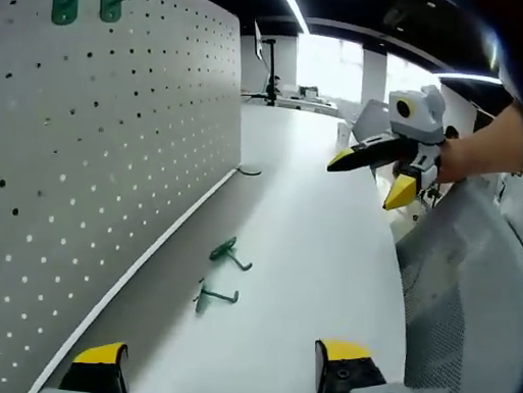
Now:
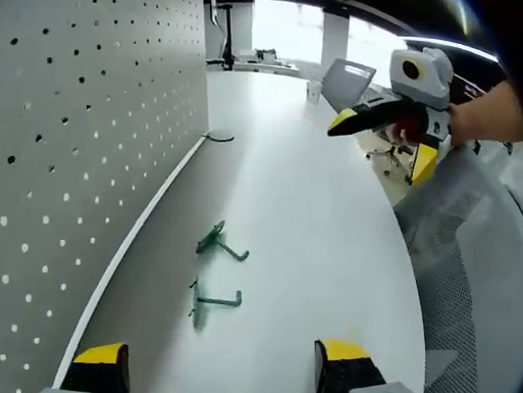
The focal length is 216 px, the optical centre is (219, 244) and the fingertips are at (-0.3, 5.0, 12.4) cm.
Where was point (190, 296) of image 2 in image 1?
[198, 290]
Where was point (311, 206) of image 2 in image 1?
[316, 234]
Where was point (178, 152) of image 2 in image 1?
[209, 180]
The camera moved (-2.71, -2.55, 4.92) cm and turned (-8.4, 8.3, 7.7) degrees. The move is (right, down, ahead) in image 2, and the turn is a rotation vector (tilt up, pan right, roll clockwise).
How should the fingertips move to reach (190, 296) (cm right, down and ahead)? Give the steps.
Same point in image 1: (198, 290)
Lens distortion: small
Corrected for the turn = (198, 290) rotated by (8.4, -8.3, -7.7) degrees = (171, 263)
Parallax in y = 263 − 296 = -33 px
Pixels from centre = 263 − 244 = 19 px
Depth = (focal length × move down − pixels from centre × move ahead) ÷ parallax = (216 × (-2.55) − 19 × 4.92) ÷ (-33) = (-550.8 − 93.48) ÷ (-33) = -644.28 ÷ (-33) = 19.5 cm
Right of the camera = (x − centre x) × depth ÷ focal length = (190 − 219) × 19.5 ÷ 216 = -2.6 cm
Down from the camera = (y − centre y) × depth ÷ focal length = (296 − 244) × 19.5 ÷ 216 = 4.7 cm
Offset = (right, down, depth) − fingertips = (-2.6, 4.7, 19.5) − (-0.3, 5.0, 12.4) = (-2.3, -0.3, 7.1) cm
Would closing now pinch that exact spot? no
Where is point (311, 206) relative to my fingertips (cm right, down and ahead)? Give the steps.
Same point in image 1: (316, 234)
Lens distortion: small
Corrected for the turn = (316, 234) rotated by (8.4, -8.3, -7.7) degrees = (278, 193)
Parallax in x = 278 − 311 = -33 px
Pixels from centre = 278 − 219 = 59 px
Depth = (focal length × move right − pixels from centre × move ahead) ÷ parallax = (216 × (-2.71) − 59 × 4.92) ÷ (-33) = (-585.36 − 290.28) ÷ (-33) = -875.64 ÷ (-33) = 26.5 cm
Right of the camera ≈ 12.1 cm
Down from the camera ≈ -5.1 cm
Offset = (right, down, depth) − fingertips = (12.1, -5.1, 26.5) − (-0.3, 5.0, 12.4) = (12.4, -10.1, 14.1) cm
Would closing now pinch that exact spot? no
